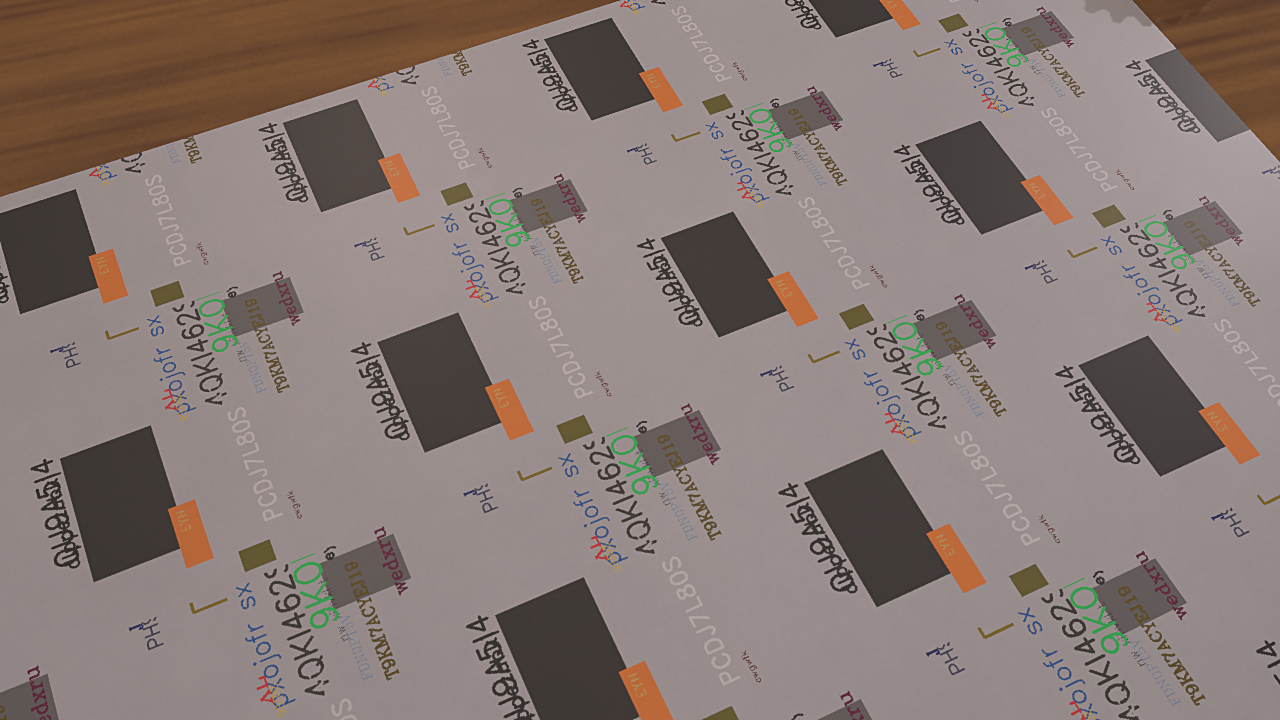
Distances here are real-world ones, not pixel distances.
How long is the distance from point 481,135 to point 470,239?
23 millimetres

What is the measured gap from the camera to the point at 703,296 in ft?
0.73

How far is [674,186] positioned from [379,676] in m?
0.10

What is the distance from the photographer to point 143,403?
21.1 cm

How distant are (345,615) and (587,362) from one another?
56mm

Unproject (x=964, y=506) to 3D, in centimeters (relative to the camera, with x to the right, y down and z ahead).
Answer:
(5.0, 2.3, 20.5)

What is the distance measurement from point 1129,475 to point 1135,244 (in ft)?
0.15

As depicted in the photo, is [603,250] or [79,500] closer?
[79,500]

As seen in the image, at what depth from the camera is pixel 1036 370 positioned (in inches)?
8.59

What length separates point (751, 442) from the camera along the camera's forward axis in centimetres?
21.0

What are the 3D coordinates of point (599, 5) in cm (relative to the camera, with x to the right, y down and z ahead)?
(-0.8, -7.0, 25.9)

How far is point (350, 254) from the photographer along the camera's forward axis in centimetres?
22.7

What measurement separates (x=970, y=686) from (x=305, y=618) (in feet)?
0.32

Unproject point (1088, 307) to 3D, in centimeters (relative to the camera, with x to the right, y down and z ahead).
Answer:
(7.6, -0.9, 22.5)

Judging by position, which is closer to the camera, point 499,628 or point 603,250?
point 499,628

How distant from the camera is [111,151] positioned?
23.8 centimetres

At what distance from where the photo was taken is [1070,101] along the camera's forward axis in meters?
0.25

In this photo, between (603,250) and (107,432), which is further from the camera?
(603,250)

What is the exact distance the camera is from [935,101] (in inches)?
9.77

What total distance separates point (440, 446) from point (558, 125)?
0.225ft

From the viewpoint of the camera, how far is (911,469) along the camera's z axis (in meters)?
0.21
